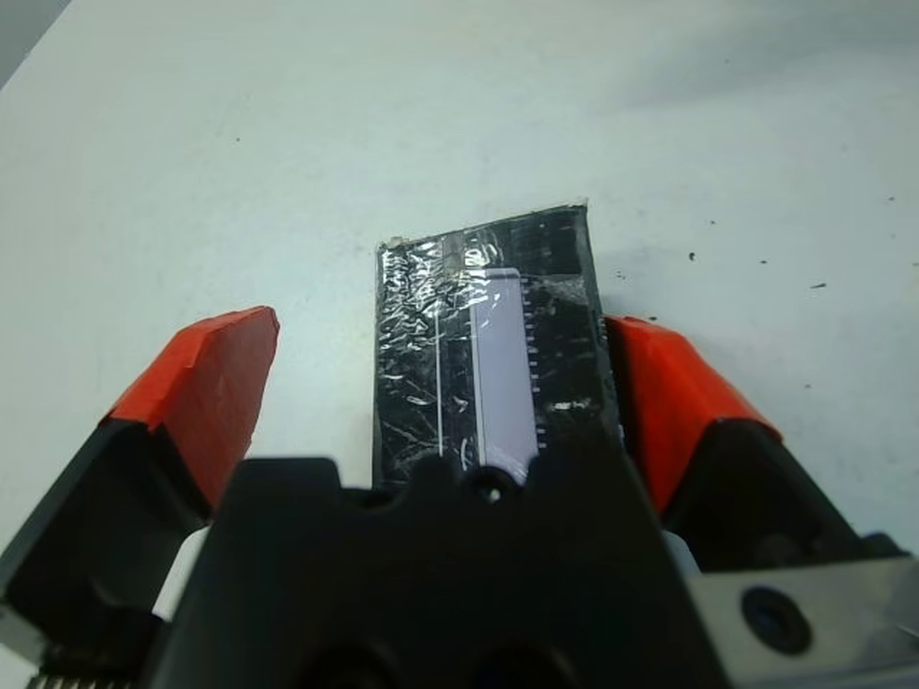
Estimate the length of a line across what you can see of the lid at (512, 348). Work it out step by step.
True size ≈ 5.6 cm
Endpoints: (377, 369), (604, 335)
Apparent size = √((604 - 377)² + (369 - 335)²) = 230 px
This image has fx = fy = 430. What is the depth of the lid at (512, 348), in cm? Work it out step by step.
Depth = focal length · true size / apparent size = 430 · 5.6 / 230 = 10.5 cm
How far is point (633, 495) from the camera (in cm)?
5.8
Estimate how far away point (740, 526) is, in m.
0.077
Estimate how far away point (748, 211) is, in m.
0.129
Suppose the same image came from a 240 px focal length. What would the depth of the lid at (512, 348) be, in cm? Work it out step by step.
Depth = focal length · true size / apparent size = 240 · 5.6 / 230 = 5.8 cm
